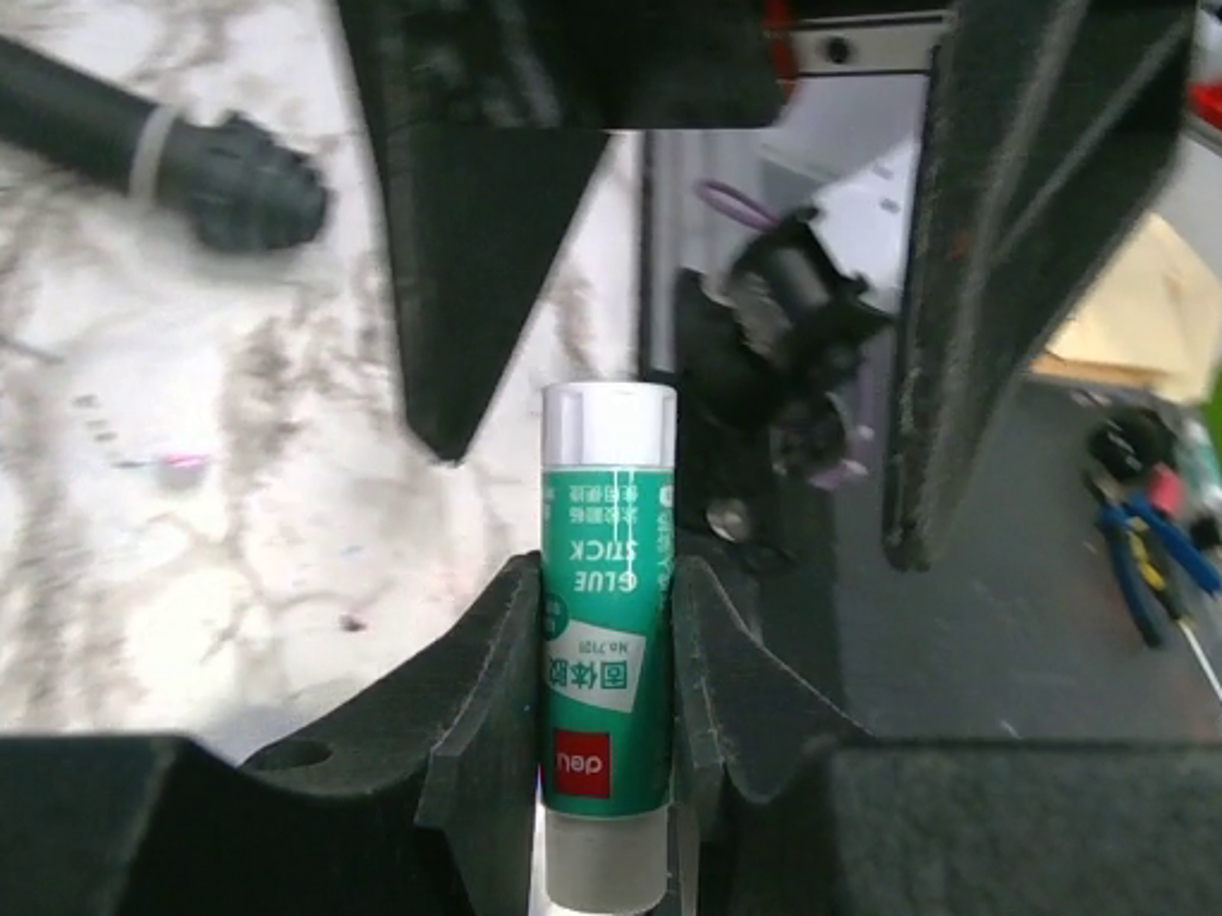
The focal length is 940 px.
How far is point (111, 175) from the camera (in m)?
0.457
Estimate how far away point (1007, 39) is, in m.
0.097
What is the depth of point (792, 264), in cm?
48.7
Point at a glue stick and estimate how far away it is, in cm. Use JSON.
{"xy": [611, 431], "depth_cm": 13.0}
